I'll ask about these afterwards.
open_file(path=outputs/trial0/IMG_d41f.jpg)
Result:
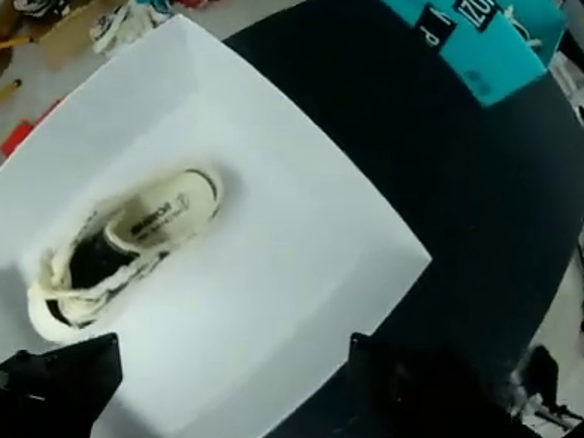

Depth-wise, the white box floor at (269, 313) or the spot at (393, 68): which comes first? The white box floor at (269, 313).
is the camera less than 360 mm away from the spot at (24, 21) No.
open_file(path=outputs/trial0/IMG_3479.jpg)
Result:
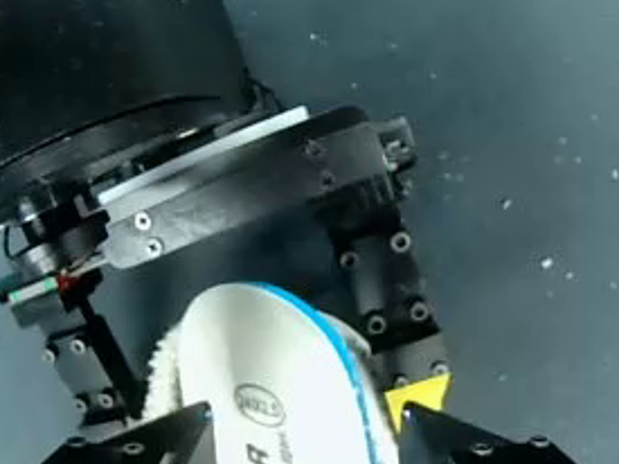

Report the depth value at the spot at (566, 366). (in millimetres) 148 mm.
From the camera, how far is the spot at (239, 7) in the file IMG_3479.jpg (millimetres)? 199 mm.
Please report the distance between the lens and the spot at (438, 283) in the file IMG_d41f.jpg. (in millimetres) 388 mm.
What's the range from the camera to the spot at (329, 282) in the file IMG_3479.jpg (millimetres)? 171 mm.
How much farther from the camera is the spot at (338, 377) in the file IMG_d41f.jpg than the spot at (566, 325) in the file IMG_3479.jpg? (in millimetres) 194 mm.
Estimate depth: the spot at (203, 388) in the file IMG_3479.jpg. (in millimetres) 127 mm.
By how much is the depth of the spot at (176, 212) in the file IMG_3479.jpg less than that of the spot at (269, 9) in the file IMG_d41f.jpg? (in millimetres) 1148 mm.
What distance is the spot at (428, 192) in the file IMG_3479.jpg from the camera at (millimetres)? 168 mm.
